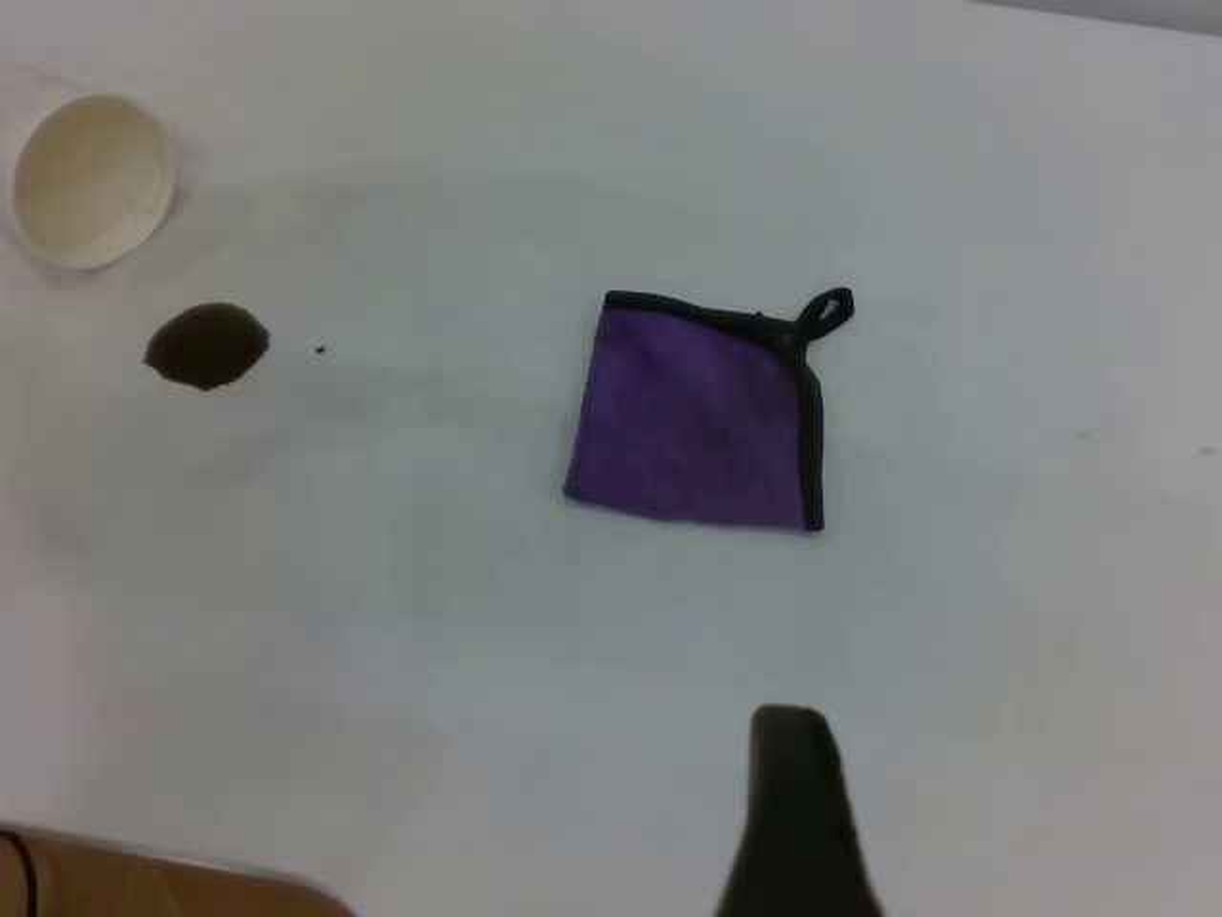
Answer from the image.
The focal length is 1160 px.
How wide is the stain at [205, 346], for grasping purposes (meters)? About 0.051m across.
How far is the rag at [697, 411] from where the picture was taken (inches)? Roughly 21.7in.
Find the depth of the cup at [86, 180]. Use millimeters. About 593mm.
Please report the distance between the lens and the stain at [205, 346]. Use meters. I'd estimate 0.572m.
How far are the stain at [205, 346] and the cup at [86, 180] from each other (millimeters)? About 110mm apart.
